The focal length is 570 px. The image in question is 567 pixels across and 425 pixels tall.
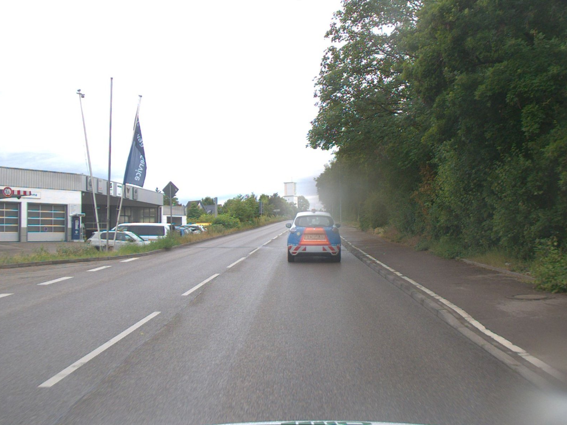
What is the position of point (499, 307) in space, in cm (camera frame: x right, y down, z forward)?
(320, 134, 841)

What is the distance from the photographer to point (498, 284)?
10.7 metres

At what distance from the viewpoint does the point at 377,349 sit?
6358mm

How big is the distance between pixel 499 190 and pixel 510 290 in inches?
156

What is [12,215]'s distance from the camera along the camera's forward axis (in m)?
45.1

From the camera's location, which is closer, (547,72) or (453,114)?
(547,72)

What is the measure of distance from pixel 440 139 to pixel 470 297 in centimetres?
638

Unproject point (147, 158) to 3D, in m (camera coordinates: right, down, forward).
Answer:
(-6.15, -2.33, 25.98)

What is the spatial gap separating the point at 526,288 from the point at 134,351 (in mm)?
7028

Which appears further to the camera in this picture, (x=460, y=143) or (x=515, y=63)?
(x=460, y=143)

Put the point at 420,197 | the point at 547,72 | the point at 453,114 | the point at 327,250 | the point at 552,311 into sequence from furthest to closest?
1. the point at 420,197
2. the point at 327,250
3. the point at 453,114
4. the point at 547,72
5. the point at 552,311

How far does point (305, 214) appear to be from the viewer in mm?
17623

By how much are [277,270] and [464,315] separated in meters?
8.93

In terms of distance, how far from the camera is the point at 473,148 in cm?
1415

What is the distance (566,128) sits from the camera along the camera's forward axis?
11.1 m

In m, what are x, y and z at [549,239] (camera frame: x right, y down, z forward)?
(5.47, 0.53, 11.65)

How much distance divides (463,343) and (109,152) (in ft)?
66.1

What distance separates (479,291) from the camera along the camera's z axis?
396 inches

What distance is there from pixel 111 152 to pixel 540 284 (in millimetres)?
18704

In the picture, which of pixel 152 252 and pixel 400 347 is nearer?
pixel 400 347

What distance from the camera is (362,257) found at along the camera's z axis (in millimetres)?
18952

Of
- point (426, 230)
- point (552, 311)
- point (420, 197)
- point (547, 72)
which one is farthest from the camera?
point (420, 197)

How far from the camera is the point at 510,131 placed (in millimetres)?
12628
